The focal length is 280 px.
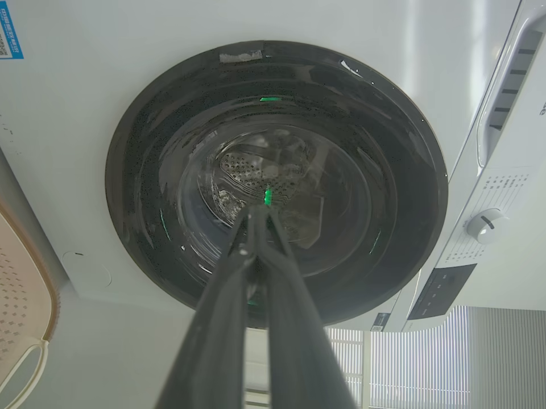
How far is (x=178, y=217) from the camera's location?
461 mm

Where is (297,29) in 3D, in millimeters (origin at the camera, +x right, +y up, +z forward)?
(26, 191, 298)

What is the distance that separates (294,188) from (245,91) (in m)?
0.19

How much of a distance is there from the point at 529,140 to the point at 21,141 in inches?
29.46

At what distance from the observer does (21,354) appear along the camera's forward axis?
39.8cm

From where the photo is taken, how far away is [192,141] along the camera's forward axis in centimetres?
38.2

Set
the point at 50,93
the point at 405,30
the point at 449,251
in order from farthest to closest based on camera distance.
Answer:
the point at 449,251
the point at 50,93
the point at 405,30

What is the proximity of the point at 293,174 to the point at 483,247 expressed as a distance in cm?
35.9

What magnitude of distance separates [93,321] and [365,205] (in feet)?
2.40

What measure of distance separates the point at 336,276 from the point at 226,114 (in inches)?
12.76

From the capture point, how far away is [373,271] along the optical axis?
0.46 m

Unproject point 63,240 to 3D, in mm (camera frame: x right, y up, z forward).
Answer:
(-428, -74, 552)

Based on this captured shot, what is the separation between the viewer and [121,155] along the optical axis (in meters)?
0.38

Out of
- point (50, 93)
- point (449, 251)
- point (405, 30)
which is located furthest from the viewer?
point (449, 251)

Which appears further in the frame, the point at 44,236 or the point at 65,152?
the point at 44,236

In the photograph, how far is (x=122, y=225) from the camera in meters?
0.44

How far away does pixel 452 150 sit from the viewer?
0.38m

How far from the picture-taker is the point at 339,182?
435mm

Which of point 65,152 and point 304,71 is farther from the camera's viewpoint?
point 65,152

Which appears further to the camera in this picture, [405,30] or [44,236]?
[44,236]

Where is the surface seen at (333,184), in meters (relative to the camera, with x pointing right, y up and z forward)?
(0.094, 0.031, 0.445)

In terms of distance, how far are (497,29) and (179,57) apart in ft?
1.16

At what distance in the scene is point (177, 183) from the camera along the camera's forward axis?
429 mm
